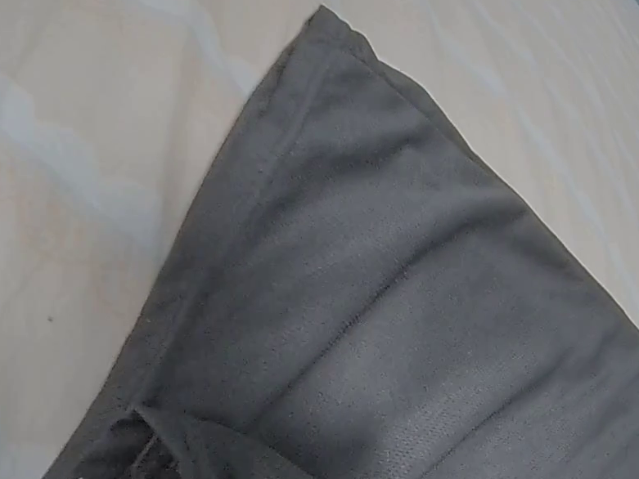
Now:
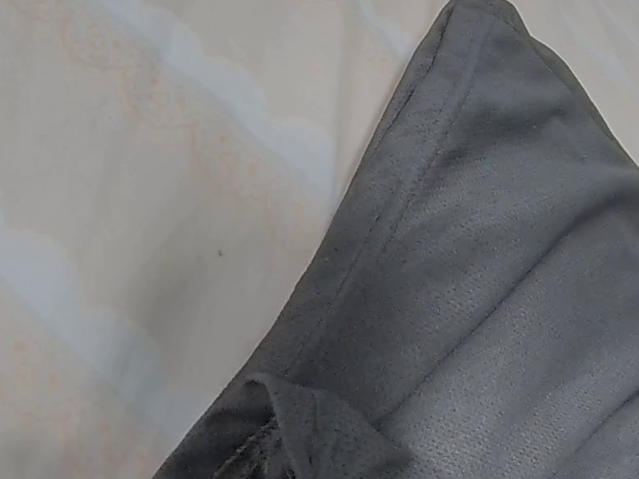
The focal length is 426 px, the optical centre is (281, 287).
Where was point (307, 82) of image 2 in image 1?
[138, 137]
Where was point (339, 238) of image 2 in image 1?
[158, 298]
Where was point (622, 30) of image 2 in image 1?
[505, 42]
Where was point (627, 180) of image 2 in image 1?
[488, 200]
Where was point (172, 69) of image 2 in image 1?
[4, 138]
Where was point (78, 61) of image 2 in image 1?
out of view
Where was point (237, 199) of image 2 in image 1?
[64, 266]
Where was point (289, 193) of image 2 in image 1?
[114, 254]
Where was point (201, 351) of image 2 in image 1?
[35, 413]
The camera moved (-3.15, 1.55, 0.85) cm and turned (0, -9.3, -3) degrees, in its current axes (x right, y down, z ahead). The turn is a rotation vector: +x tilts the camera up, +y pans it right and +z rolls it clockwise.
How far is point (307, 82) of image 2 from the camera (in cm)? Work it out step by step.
Match in image 1: (138, 137)
Lens distortion: too large to triangulate
Depth by eye ≈ 13.3 cm
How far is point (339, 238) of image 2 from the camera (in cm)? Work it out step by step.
Match in image 1: (158, 298)
Lens distortion: small
Without the rotation = (158, 298) rotated by (0, 9.3, 3) degrees = (230, 293)
Shift in x = 230 − 339 = -109 px
Pixels from centre = 230 − 281 = -51 px
Depth = (focal length × move right − pixels from centre × move ahead) / shift = (426 × (-3.15) − (-51) × 0.85) / (-109) = (-1341.9 − (-43.35)) / (-109) = -1298.55 / (-109) = 11.9 cm
